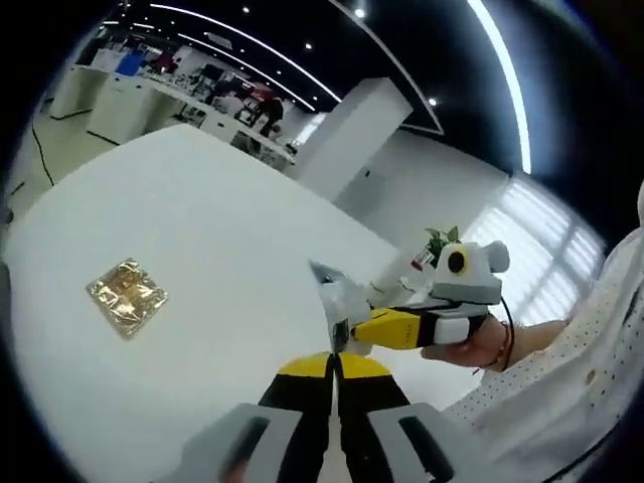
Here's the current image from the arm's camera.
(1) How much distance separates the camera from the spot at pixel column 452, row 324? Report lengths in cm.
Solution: Somewhere near 14.3 centimeters.
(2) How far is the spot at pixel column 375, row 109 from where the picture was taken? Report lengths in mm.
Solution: It's 2404 millimeters away.
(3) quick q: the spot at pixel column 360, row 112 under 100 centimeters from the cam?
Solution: no
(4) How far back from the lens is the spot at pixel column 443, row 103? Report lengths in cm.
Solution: Close to 203.2 centimeters.
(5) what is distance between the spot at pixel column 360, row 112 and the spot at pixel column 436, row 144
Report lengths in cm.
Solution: ~143.1 centimeters
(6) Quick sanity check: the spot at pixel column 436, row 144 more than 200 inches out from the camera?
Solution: no
